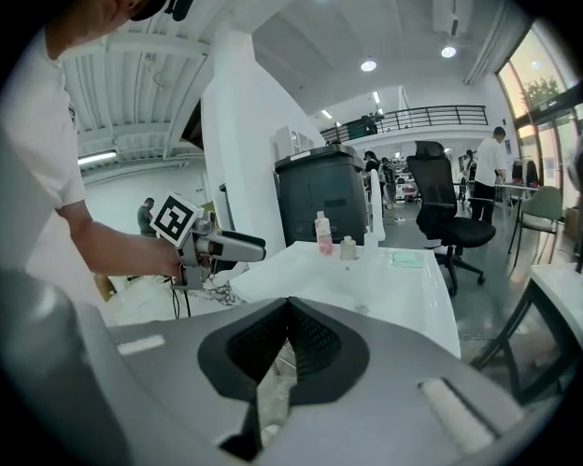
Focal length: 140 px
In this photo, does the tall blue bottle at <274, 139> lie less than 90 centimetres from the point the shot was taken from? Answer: tall blue bottle not found
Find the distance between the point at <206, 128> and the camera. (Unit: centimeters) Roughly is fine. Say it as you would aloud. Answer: one hundred twenty-nine centimetres
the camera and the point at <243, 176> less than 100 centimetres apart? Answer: yes
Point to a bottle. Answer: <322, 232>
